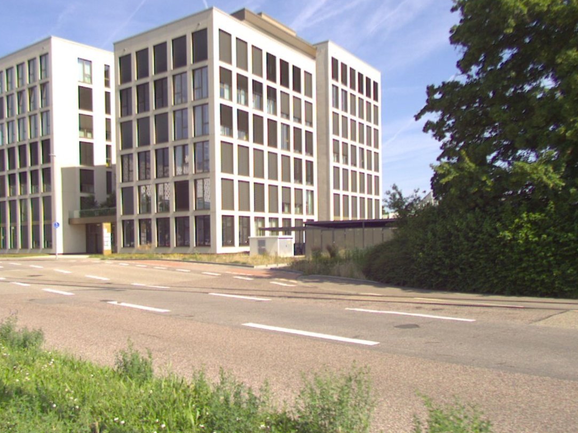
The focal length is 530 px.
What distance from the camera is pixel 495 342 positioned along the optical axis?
8.20 meters

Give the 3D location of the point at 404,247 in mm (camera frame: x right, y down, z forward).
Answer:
(4390, 1198, 21081)

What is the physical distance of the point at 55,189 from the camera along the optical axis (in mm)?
64200

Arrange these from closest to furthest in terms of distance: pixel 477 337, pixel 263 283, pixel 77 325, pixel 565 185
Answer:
1. pixel 477 337
2. pixel 77 325
3. pixel 565 185
4. pixel 263 283

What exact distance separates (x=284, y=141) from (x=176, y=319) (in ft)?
172

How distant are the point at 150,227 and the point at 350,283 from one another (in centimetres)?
3825

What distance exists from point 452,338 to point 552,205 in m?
9.85

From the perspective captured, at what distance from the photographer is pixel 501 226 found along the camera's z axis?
17013 millimetres

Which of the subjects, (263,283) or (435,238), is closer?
(435,238)

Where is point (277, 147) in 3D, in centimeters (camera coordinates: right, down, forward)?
(-143, -744, 6005)

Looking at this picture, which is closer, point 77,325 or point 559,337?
point 559,337

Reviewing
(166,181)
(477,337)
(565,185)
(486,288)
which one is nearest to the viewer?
(477,337)

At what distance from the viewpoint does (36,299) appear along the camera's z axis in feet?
48.0

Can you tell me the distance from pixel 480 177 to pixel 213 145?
3557 centimetres

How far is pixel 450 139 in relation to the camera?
24045mm

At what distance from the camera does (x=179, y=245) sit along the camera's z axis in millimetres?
53091

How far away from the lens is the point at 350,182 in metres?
75.8

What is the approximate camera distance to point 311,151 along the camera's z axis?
66834 millimetres

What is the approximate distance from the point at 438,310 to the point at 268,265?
62.3 feet

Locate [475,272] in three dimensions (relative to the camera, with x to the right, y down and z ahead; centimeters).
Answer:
(599, 176, 1784)

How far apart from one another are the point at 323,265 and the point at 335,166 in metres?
47.8

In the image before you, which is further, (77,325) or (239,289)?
(239,289)

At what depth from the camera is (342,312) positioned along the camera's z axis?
11812 mm
